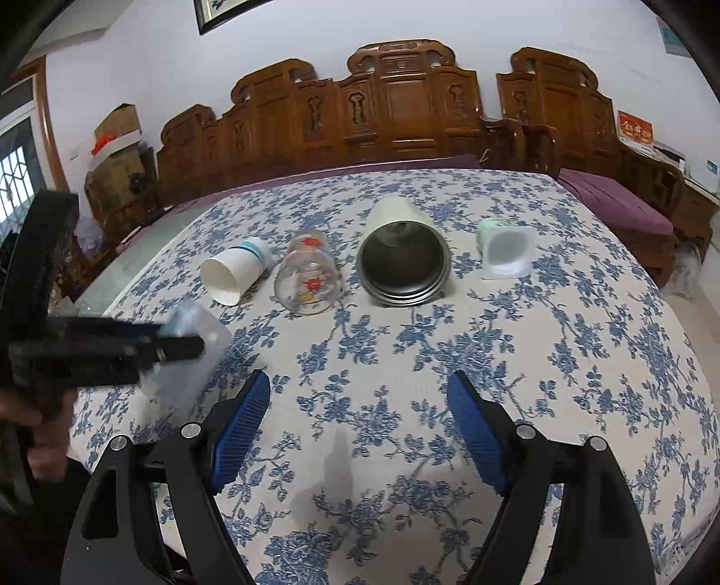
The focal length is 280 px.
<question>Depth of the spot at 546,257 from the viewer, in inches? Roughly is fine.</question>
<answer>12 in.</answer>
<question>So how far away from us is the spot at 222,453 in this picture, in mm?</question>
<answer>67 mm.</answer>
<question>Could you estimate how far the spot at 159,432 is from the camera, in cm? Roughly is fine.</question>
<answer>20 cm.</answer>
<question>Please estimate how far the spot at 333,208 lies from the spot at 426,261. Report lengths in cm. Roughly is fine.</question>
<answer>30 cm.</answer>
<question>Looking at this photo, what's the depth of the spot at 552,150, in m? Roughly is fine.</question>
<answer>0.57 m.</answer>
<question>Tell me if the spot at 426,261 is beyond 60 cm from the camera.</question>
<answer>Nope.</answer>
